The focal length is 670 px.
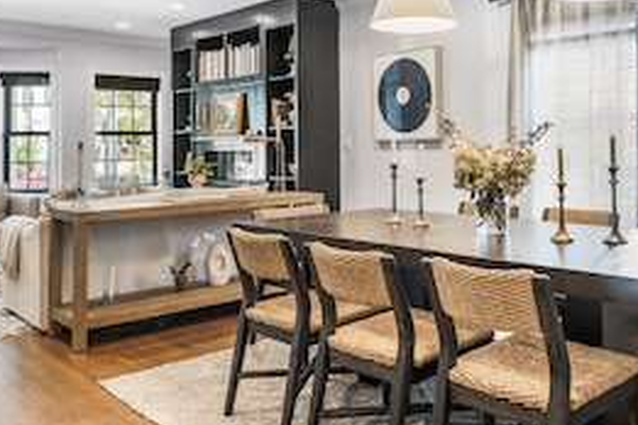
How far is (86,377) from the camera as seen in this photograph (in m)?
3.64

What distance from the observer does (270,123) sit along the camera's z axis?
605 cm

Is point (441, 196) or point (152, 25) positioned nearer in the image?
point (441, 196)

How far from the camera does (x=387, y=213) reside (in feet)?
11.9

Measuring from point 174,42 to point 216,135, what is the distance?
1.42 metres

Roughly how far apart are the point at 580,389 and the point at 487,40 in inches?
130

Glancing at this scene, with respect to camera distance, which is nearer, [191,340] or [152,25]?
[191,340]

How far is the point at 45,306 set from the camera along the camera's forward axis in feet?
14.5

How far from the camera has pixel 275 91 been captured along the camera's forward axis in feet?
19.9

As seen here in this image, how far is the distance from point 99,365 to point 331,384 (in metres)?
1.30

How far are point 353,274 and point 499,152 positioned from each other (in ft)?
2.67

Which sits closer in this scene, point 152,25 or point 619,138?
point 619,138

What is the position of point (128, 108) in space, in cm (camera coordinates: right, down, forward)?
(-233, -135, 857)

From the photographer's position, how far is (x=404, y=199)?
17.8ft

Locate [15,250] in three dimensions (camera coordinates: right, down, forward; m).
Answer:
(-1.97, 0.21, 4.76)

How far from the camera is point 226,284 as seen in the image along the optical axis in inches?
190

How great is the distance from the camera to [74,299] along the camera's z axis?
4038mm

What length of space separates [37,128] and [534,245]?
23.3ft

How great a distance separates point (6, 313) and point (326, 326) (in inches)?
128

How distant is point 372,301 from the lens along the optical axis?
2208 millimetres

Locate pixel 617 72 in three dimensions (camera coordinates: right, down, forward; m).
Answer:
(1.82, -0.86, 3.82)

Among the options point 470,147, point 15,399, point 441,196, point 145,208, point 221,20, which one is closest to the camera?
point 470,147

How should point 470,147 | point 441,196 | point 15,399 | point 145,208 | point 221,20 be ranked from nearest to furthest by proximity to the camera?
1. point 470,147
2. point 15,399
3. point 145,208
4. point 441,196
5. point 221,20
